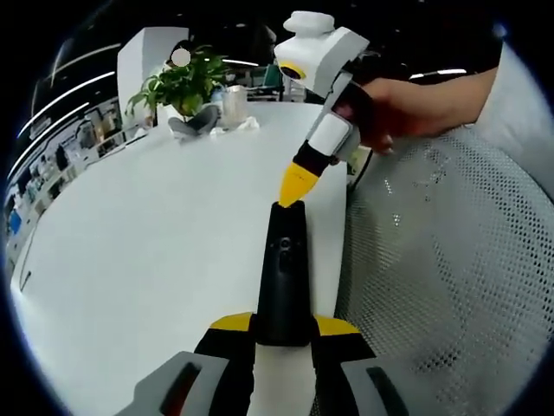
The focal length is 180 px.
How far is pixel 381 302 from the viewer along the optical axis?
5.01 inches

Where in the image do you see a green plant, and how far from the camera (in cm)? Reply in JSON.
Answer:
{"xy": [177, 85], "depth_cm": 37.3}

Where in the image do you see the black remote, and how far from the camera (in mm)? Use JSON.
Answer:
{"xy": [285, 277], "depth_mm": 132}

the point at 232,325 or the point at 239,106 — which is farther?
the point at 239,106

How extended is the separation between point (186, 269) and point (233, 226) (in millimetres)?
69

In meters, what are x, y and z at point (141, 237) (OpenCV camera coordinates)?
(-0.180, 0.019, 0.174)

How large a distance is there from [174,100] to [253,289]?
61.5 centimetres

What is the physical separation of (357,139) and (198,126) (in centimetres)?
56.5

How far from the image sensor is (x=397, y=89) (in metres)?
0.101

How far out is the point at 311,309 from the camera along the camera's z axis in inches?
5.12

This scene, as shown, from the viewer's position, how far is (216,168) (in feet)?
0.976

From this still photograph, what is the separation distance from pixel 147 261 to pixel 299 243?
0.163 metres

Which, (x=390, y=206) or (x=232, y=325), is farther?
(x=390, y=206)

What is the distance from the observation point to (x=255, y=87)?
1.285 m

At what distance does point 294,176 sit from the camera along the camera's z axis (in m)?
0.149

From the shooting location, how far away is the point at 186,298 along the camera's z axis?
0.424 feet

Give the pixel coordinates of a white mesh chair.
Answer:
(441,260)

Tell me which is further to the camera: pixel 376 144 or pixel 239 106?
pixel 239 106

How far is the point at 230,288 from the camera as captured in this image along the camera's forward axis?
0.141 m

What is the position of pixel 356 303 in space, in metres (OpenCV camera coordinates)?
(0.063, 0.073, 0.145)
